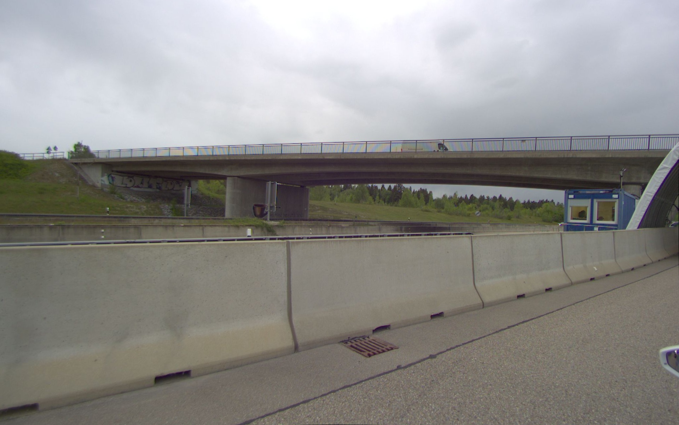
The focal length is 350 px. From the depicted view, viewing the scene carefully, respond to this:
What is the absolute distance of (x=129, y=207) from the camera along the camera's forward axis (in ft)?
141

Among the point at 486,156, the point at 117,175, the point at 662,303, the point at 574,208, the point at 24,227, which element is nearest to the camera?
the point at 662,303

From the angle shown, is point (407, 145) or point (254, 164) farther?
point (254, 164)

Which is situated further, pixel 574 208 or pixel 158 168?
pixel 158 168

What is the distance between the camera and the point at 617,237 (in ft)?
34.2

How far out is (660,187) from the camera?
15.9 m

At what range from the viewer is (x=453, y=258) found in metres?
5.65

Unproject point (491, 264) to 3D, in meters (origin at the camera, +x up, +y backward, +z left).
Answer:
(-0.85, -6.32, -2.70)

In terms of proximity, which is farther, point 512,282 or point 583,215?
point 583,215

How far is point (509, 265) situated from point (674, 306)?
274cm

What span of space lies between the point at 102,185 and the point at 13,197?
56.0 ft

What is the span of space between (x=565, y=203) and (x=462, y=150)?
44.8 ft

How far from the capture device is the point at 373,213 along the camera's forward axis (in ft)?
249

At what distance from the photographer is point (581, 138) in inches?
1105

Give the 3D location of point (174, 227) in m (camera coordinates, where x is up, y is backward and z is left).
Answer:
(-0.70, -20.39, 9.82)

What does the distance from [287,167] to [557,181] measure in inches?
1128

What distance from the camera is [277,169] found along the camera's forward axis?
136 feet

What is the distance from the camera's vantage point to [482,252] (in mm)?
6156

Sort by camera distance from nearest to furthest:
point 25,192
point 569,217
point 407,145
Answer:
point 569,217
point 407,145
point 25,192

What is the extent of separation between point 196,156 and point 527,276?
4373cm

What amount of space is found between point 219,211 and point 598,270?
1970 inches

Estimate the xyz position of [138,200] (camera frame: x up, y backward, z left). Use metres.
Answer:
(2.08, -50.89, 29.73)

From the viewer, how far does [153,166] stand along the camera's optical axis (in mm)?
49927
